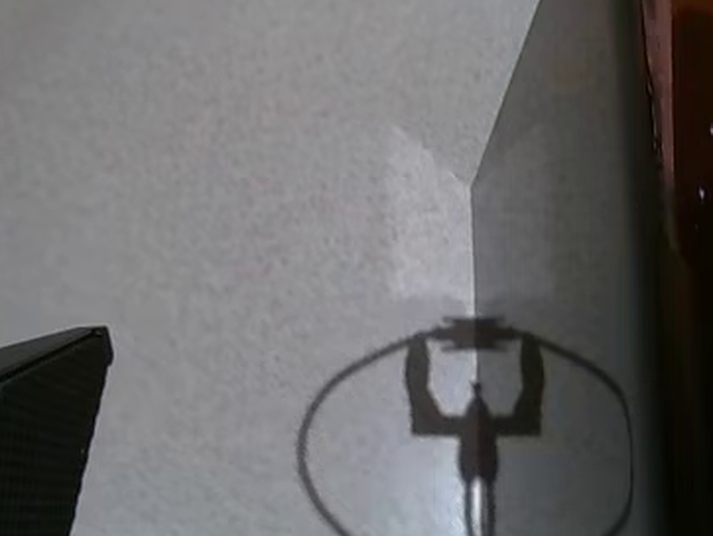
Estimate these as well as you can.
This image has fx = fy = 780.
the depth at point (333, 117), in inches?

23.7 inches

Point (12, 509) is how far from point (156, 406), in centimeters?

53.2 centimeters

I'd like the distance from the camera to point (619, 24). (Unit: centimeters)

22.3 centimeters

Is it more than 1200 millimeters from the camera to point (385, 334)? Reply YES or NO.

NO

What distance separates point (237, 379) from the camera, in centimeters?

58.7 centimeters

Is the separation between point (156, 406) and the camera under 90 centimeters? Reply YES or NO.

YES

